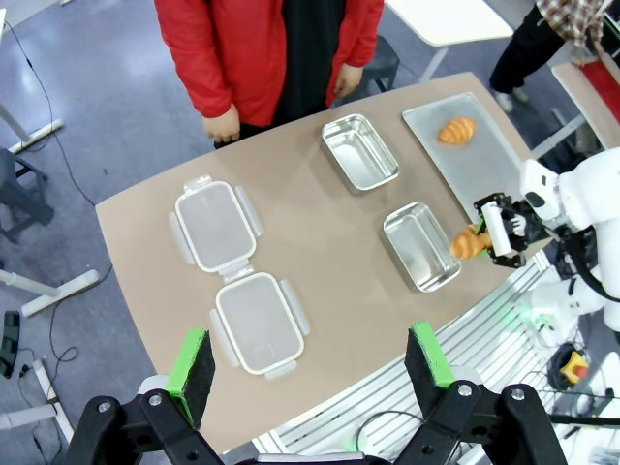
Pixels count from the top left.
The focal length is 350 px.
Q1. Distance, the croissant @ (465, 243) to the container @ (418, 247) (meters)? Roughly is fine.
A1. 0.21

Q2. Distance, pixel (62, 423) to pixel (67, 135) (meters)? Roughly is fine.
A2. 1.57

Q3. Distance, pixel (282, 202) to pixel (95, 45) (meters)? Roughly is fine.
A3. 2.19

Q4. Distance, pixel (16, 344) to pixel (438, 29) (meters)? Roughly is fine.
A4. 2.37

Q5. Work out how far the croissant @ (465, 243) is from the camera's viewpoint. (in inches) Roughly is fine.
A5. 23

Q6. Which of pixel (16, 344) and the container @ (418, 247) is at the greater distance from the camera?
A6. pixel (16, 344)

